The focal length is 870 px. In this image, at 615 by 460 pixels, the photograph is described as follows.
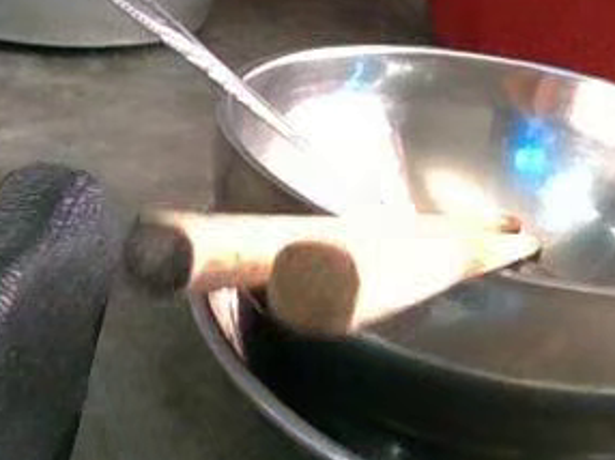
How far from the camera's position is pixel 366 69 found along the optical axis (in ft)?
0.829

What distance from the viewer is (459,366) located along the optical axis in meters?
0.165

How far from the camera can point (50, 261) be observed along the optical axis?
0.254 ft

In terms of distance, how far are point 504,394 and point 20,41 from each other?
32.5cm

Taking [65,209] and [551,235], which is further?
[551,235]

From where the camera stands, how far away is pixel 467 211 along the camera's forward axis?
0.821 ft

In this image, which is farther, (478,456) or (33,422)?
(478,456)

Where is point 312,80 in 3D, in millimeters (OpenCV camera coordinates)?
(2, -42, 242)

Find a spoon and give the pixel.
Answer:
(207, 61)

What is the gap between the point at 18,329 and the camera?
0.070 meters

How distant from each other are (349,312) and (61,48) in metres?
0.370

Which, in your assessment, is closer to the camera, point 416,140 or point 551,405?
point 551,405

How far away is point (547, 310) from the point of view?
0.155 meters

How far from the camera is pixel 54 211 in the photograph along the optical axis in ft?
0.271

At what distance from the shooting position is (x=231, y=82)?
0.679 feet

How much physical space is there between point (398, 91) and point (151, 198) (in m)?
0.097

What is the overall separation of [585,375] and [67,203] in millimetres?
110

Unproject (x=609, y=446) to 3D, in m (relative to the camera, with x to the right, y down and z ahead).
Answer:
(0.059, 0.042, 0.176)
